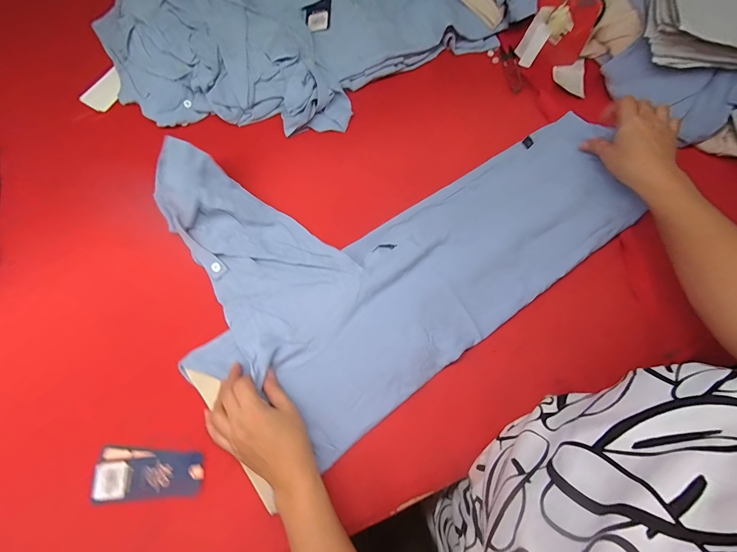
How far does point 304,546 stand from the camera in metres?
0.288

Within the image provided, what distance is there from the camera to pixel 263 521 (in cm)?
36.4

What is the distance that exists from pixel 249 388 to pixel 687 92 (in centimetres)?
71.0

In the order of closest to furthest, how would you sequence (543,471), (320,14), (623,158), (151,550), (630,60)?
(543,471) → (151,550) → (623,158) → (630,60) → (320,14)

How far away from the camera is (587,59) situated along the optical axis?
542mm

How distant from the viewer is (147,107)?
502 millimetres

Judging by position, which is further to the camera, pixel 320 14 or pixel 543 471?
pixel 320 14

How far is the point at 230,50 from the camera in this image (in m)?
0.506

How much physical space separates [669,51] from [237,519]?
2.612ft

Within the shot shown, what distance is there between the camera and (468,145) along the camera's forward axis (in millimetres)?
567

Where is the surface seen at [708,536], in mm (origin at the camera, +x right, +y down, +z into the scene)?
(167, 128, 158)

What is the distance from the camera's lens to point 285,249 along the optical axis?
1.460 feet

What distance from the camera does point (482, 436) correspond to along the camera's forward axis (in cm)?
39.9

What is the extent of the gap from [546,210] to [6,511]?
0.752 meters

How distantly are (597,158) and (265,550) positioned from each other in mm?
652

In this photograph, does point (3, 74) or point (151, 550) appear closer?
point (151, 550)

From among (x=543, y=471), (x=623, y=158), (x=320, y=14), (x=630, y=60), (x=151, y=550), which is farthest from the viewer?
(x=320, y=14)

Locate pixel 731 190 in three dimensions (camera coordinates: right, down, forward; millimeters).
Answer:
(547, -129, 485)

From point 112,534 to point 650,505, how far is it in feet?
1.631

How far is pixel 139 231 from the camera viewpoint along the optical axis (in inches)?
18.57

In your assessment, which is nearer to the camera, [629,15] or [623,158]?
[623,158]

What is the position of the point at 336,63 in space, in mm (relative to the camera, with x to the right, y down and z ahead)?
(-52, -343, 520)

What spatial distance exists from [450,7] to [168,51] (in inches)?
18.09
